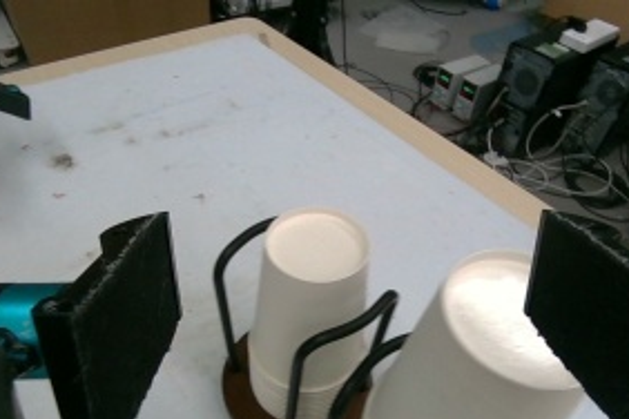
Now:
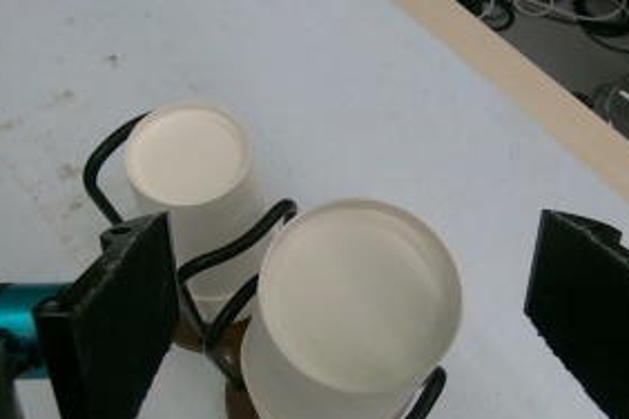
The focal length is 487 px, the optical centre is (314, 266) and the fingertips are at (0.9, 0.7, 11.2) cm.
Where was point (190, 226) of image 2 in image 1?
[316, 302]
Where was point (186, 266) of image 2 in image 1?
[308, 342]
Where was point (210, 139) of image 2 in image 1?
[335, 234]
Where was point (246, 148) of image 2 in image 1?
[365, 243]
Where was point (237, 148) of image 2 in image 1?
[356, 244]
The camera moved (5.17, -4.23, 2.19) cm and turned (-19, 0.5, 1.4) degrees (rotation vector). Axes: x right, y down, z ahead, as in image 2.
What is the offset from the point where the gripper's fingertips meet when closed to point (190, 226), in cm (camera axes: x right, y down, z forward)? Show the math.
Same point in image 1: (316, 302)
Lens distortion: small
Corrected for the turn = (316, 302) rotated by (19, -0.5, -1.4) degrees = (311, 138)
Parallax in x = 311 - 190 = 121 px
Pixels from centre = 311 - 314 = -3 px
Depth = (focal length * move right - pixels from centre * move ahead) / parallax = (487 * 5.17 - (-3) * 2.19) / 121 = (2517.79 - (-6.57)) / 121 = 2524.36 / 121 = 20.9 cm
Right of the camera = (x - centre x) * depth / focal length = (190 - 314) * 20.9 / 487 = -5.3 cm
Down from the camera = (y - centre y) * depth / focal length = (226 - 266) * 20.9 / 487 = -1.7 cm
Offset = (right, down, depth) - fingertips = (-5.3, -1.7, 20.9) - (0.9, 0.7, 11.2) = (-6.2, -2.4, 9.7) cm
Between the fingers? no
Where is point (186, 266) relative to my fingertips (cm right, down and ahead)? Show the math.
Same point in image 1: (308, 342)
Lens distortion: small
Corrected for the turn = (308, 342) rotated by (19, -0.5, -1.4) degrees = (304, 179)
Parallax in x = 304 - 186 = 118 px
Pixels from centre = 304 - 314 = -10 px
Depth = (focal length * move right - pixels from centre * move ahead) / parallax = (487 * 5.17 - (-10) * 2.19) / 118 = (2517.79 - (-21.9)) / 118 = 2539.69 / 118 = 21.5 cm
Right of the camera = (x - centre x) * depth / focal length = (186 - 314) * 21.5 / 487 = -5.7 cm
Down from the camera = (y - centre y) * depth / focal length = (266 - 266) * 21.5 / 487 = 0.0 cm
Offset = (right, down, depth) - fingertips = (-5.7, 0.0, 21.5) - (0.9, 0.7, 11.2) = (-6.6, -0.7, 10.3) cm
Between the fingers? no
